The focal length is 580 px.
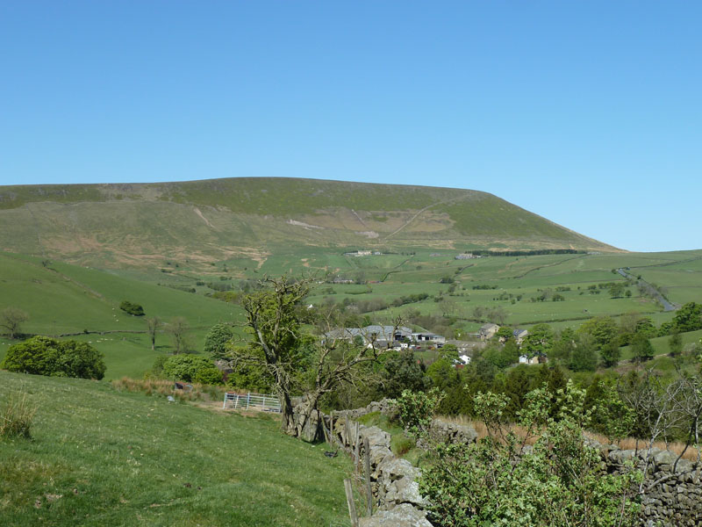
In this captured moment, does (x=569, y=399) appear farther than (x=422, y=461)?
No

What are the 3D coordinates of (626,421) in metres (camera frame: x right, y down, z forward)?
(6.02, 3.44, 12.66)

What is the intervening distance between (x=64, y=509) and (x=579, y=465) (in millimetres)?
11221

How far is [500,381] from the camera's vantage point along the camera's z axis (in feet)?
218

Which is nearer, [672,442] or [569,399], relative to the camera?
[569,399]

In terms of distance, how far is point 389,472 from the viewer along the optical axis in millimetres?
17453

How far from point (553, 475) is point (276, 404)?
37.2 metres

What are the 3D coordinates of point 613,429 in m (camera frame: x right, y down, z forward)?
(6.00, 3.78, 13.23)

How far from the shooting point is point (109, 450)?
18.1 m

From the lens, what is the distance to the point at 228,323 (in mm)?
47188

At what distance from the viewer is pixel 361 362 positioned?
123 ft

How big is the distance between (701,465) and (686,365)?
6893 centimetres

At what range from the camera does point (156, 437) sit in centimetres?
2269

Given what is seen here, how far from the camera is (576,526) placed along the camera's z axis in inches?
378

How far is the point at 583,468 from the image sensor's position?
1097 cm

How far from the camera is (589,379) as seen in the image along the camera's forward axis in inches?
2795

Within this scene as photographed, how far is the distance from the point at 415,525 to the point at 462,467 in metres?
1.53

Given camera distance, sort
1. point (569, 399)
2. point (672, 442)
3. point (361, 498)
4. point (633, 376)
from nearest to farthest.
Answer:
point (569, 399), point (361, 498), point (672, 442), point (633, 376)

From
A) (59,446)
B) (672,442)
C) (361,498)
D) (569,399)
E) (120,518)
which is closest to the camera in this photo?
(569,399)

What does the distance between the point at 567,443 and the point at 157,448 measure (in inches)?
575

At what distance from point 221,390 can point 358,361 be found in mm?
17365

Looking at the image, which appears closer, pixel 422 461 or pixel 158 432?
pixel 422 461

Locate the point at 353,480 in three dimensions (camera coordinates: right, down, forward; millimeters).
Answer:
(91, 8930, 23906)
